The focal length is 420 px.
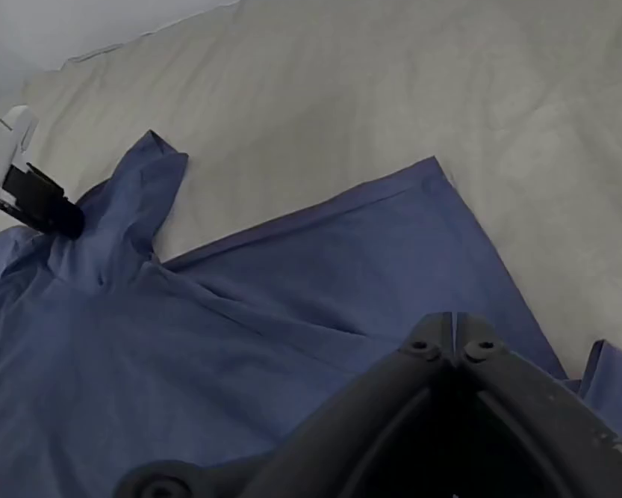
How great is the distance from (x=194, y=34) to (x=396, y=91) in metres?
0.62

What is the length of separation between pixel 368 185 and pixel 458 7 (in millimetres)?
350

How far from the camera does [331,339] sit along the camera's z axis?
269 mm

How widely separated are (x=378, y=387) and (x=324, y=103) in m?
0.40

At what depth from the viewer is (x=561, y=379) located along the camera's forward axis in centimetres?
19.8

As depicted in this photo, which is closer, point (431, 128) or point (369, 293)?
point (369, 293)

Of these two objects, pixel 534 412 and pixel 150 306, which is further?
pixel 150 306

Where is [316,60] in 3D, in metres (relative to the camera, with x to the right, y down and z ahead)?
(-0.001, -0.242, 0.523)

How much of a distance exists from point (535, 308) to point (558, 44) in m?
0.31

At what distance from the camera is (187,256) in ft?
1.22

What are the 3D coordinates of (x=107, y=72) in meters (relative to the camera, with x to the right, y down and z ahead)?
(-0.485, -0.347, 0.864)

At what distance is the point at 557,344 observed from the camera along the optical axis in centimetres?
21.2

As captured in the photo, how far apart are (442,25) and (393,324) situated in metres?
0.41

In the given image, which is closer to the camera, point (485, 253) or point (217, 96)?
point (485, 253)

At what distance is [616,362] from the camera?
0.589ft

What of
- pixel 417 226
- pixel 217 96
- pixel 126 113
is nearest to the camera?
pixel 417 226

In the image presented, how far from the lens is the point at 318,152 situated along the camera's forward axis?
0.39 metres

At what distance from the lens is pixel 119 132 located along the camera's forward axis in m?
0.59

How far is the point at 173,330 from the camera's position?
323 millimetres

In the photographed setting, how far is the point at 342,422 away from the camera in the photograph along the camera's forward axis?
0.07m

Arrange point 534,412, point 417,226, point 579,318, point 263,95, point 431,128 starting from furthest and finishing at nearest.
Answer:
point 263,95 > point 431,128 > point 417,226 > point 579,318 > point 534,412

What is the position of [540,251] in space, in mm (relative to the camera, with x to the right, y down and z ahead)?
(146, 7, 248)

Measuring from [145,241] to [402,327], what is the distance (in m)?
0.26
